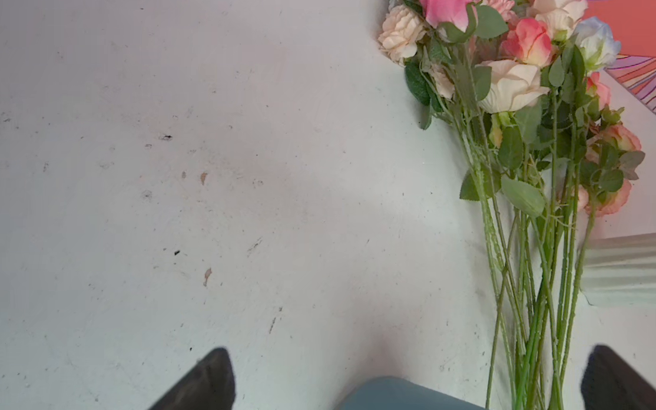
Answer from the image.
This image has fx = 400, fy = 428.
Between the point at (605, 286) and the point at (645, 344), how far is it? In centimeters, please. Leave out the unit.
16.5
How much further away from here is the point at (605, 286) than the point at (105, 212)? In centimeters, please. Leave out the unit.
16.8
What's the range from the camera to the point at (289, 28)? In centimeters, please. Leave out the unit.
35.4
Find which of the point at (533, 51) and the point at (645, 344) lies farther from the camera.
point at (645, 344)
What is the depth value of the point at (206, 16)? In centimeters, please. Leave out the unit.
32.4
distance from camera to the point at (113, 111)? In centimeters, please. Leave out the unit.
28.8
